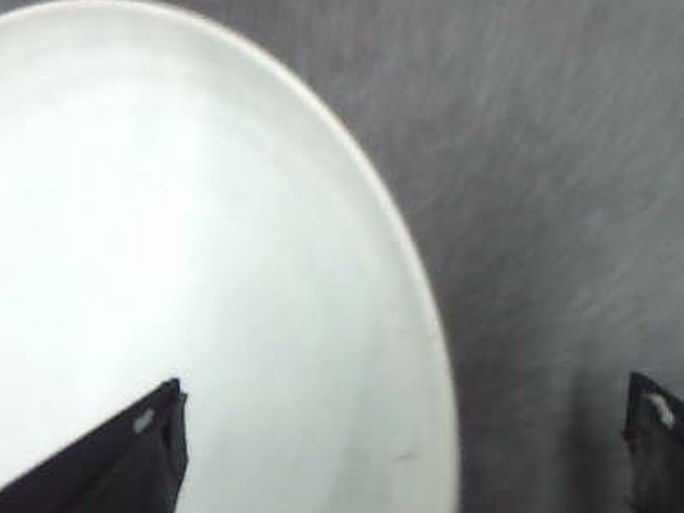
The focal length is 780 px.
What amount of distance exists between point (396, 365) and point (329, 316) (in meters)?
0.020

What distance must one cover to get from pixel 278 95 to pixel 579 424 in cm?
10.1

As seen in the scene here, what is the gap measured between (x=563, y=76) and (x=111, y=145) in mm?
122

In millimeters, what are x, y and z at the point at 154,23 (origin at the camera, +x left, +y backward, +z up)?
(47, -200, 59)

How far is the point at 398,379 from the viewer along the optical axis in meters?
0.175

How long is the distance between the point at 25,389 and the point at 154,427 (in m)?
0.128

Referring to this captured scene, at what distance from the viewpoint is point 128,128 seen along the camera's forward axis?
21.4 centimetres

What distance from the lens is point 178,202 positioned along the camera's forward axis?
206mm

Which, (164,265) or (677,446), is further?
(164,265)

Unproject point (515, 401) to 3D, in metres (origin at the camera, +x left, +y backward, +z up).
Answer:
(-0.037, -0.165, -0.031)

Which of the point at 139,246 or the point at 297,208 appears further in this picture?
the point at 139,246

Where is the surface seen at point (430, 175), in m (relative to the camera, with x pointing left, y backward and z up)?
(-0.020, -0.176, 0.018)

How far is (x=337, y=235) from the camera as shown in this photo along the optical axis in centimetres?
18.4

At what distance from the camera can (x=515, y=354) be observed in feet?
0.544

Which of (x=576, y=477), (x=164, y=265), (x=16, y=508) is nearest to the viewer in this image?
(x=16, y=508)

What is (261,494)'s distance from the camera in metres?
0.190

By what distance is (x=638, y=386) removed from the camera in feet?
0.408

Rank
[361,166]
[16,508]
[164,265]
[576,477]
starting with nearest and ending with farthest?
[16,508], [576,477], [361,166], [164,265]

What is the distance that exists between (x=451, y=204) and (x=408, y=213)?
0.010m

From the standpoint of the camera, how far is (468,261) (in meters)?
0.172

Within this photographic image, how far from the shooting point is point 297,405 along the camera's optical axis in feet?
0.611

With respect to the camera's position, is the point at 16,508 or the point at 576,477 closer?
the point at 16,508
